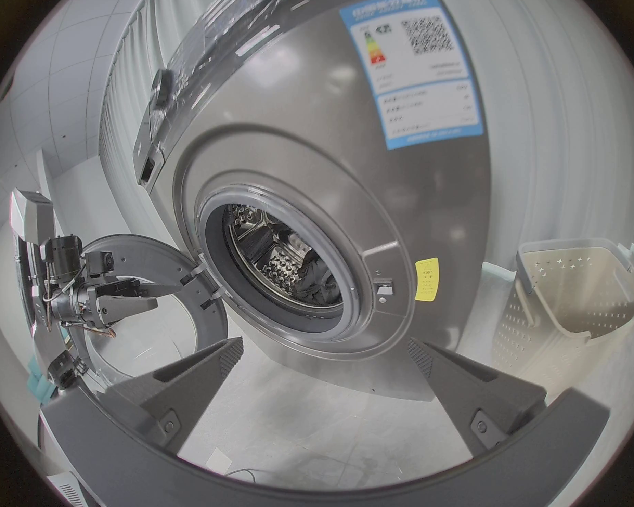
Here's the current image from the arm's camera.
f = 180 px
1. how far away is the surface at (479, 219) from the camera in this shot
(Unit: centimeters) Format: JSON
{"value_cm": 10.3}
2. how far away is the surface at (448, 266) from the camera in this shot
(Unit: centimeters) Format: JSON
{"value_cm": 13.5}
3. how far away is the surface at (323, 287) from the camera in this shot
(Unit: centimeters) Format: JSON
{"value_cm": 40.8}
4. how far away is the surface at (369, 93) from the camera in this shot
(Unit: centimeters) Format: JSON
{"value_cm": 8.9}
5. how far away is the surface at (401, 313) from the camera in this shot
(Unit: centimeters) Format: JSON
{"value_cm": 19.7}
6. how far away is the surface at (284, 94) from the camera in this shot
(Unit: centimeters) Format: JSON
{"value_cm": 10.9}
